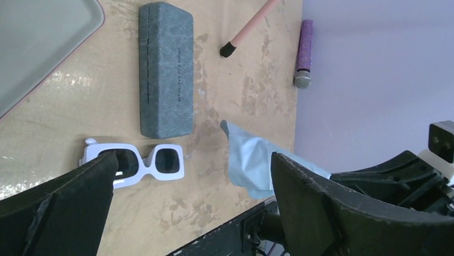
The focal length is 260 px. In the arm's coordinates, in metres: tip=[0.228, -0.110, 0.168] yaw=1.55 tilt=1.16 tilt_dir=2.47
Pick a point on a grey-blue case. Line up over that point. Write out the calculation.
Grey-blue case: pixel (166, 67)
Where the gripper would land: (56, 134)
Error right in the image ≈ 0.108 m
Error up in the image ≈ 0.072 m
Image right, in the arm's axes = (cos(yaw), sin(yaw)) = (cos(1.55), sin(1.55)) = (0.021, 1.000)
Image up, in the arm's axes = (-sin(yaw), cos(yaw)) = (-1.000, 0.021)
Move = error right × image right + error up × image up = 0.108 × (0.021, 1.000) + 0.072 × (-1.000, 0.021) = (-0.070, 0.110) m
Target = tip + move = (0.228, -0.110) + (-0.070, 0.110) = (0.158, 0.000) m
Distance to move = √((-0.070)² + 0.110²) = 0.130 m
Lined up before moving (within 0.02 m)? 0.130 ≥ 0.02, so no
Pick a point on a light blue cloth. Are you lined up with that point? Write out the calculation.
Light blue cloth: pixel (252, 149)
Where the gripper would land: (56, 134)
Error right in the image ≈ 0.209 m
Error up in the image ≈ -0.031 m
Image right, in the arm's axes = (cos(yaw), sin(yaw)) = (cos(1.55), sin(1.55)) = (0.021, 1.000)
Image up, in the arm's axes = (-sin(yaw), cos(yaw)) = (-1.000, 0.021)
Move = error right × image right + error up × image up = 0.209 × (0.021, 1.000) + (-0.031) × (-1.000, 0.021) = (0.035, 0.208) m
Target = tip + move = (0.228, -0.110) + (0.035, 0.208) = (0.263, 0.098) m
Distance to move = √(0.035² + 0.208²) = 0.211 m
Lined up (within 0.02 m)? 0.211 ≥ 0.02, so no
